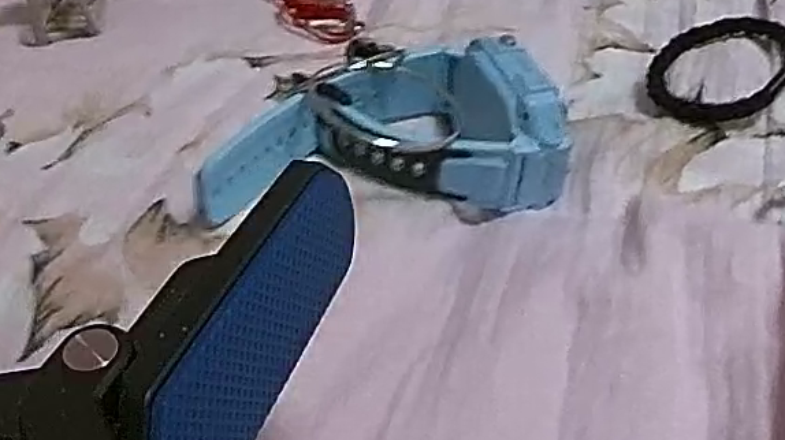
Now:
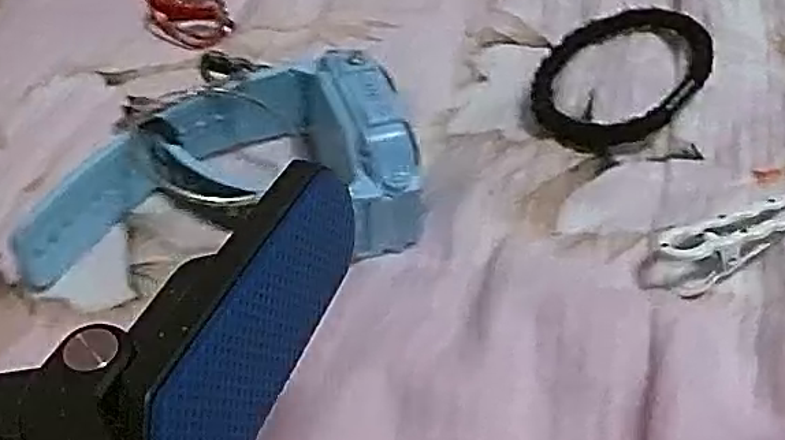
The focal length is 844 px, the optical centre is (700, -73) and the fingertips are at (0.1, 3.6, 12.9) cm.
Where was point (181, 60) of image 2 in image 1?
[318, 51]
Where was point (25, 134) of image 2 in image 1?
[171, 105]
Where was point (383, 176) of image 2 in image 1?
[540, 135]
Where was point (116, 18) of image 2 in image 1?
[244, 15]
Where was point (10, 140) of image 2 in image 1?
[156, 109]
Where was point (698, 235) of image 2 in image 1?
out of view
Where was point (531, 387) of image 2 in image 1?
[685, 295]
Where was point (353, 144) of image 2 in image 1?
[512, 108]
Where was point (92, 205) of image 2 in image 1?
[264, 156]
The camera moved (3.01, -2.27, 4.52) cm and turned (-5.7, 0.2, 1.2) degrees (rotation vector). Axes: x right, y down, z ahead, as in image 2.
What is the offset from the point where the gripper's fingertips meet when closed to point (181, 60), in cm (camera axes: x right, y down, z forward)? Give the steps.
In image 1: (318, 51)
Lens distortion: too large to triangulate
Estimated depth ≈ 22.3 cm
Right of the camera ≈ -16.1 cm
Down from the camera ≈ 4.1 cm
Offset = (right, down, depth) - fingertips = (-16.1, 4.1, 22.3) - (0.1, 3.6, 12.9) = (-16.2, 0.5, 9.4) cm
Between the fingers? no
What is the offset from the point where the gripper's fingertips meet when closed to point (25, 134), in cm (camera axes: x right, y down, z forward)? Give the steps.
In image 1: (171, 105)
Lens distortion: too large to triangulate
Estimated depth ≈ 17.8 cm
Right of the camera ≈ -19.3 cm
Down from the camera ≈ 5.9 cm
Offset = (right, down, depth) - fingertips = (-19.3, 5.9, 17.8) - (0.1, 3.6, 12.9) = (-19.4, 2.3, 4.9) cm
Between the fingers? no
